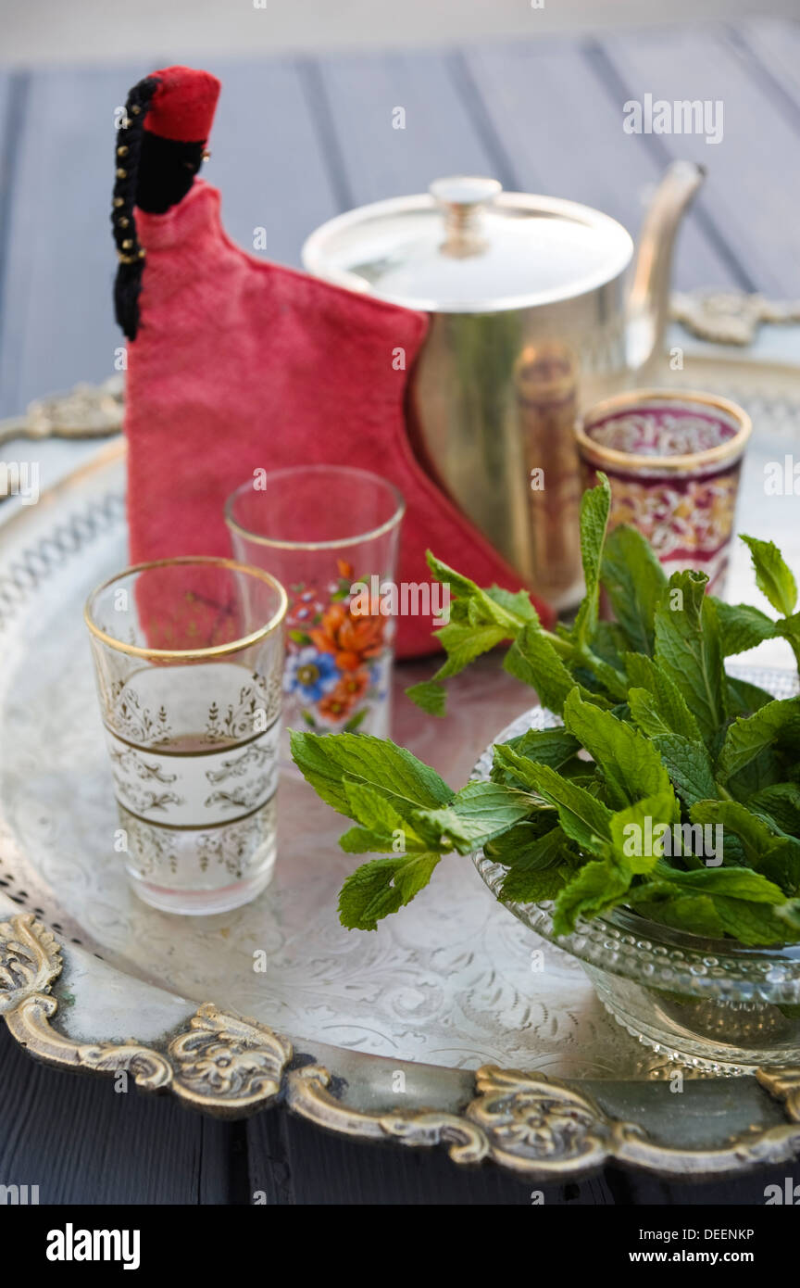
**Distance of the glass with floral painting located at [326, 587] from the lens? Measure in centimetres. Roughly is fine.**
72

**the glass with floral painting located at [326, 587], width
Measure in centimetres. Roughly is fine.**
5

**What's the actual width across the clear tea glass located at [191, 726]? Measure in centimetres. Roughly is fine.**
5

